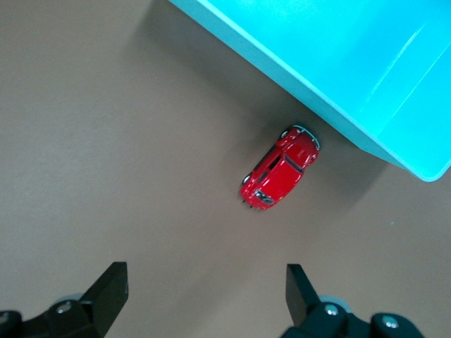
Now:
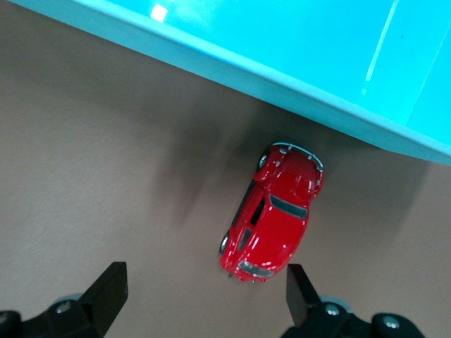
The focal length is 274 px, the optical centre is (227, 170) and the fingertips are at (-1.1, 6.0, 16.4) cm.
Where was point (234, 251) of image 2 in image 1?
[252, 184]
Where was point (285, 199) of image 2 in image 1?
[292, 159]
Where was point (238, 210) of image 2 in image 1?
[260, 161]
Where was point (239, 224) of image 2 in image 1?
[260, 168]
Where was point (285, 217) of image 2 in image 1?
[290, 170]
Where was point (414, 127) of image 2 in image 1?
[382, 139]
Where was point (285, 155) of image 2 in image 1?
[299, 133]
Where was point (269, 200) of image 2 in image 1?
[283, 157]
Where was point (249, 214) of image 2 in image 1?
[268, 163]
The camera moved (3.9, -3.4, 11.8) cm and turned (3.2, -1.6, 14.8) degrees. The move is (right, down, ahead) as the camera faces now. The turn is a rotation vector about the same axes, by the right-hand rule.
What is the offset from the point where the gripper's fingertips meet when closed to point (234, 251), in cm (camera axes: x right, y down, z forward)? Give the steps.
In image 1: (252, 184)
Lens distortion: small
Corrected for the turn = (252, 184) rotated by (-3.2, 1.6, -14.8) degrees = (265, 191)
Shift in y = 191 - 251 = -60 px
Pixels from centre = 191 - 170 = 21 px
Depth = (focal length * move down - pixels from centre * move ahead) / shift = (274 * (-3.4) - 21 * 11.8) / (-60) = (-931.6 - 247.8) / (-60) = -1179.4 / (-60) = 19.7 cm
Right of the camera = (x - centre x) * depth / focal length = (234 - 227) * 19.7 / 274 = 0.5 cm
Down from the camera = (y - centre y) * depth / focal length = (251 - 170) * 19.7 / 274 = 5.8 cm
From the fingertips = (right, down, depth) - fingertips = (0.5, 5.8, 19.7) - (-1.1, 6.0, 16.4) = (1.6, -0.2, 3.3) cm
Between the fingers? no
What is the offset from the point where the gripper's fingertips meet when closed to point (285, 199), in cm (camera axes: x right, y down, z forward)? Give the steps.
In image 1: (292, 159)
Lens distortion: small
Corrected for the turn = (292, 159) rotated by (-3.2, 1.6, -14.8) degrees = (297, 157)
Shift in y = 157 - 199 = -42 px
Pixels from centre = 157 - 170 = -13 px
Depth = (focal length * move down - pixels from centre * move ahead) / shift = (274 * (-3.4) - (-13) * 11.8) / (-42) = (-931.6 - (-153.4)) / (-42) = -778.2 / (-42) = 18.5 cm
Right of the camera = (x - centre x) * depth / focal length = (285 - 227) * 18.5 / 274 = 3.9 cm
Down from the camera = (y - centre y) * depth / focal length = (199 - 170) * 18.5 / 274 = 2.0 cm
From the fingertips = (right, down, depth) - fingertips = (3.9, 2.0, 18.5) - (-1.1, 6.0, 16.4) = (5.0, -4.0, 2.1) cm
Between the fingers? no
